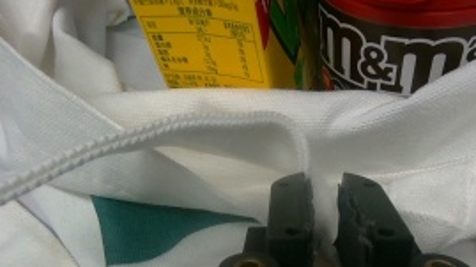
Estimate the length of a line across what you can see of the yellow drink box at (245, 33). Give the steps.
True span ≈ 5.2 cm
Edges: (142, 33), (303, 33)
Span in the image = 303 - 142 = 161 px
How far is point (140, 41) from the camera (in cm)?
21.9
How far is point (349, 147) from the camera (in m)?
0.09
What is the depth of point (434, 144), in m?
0.09
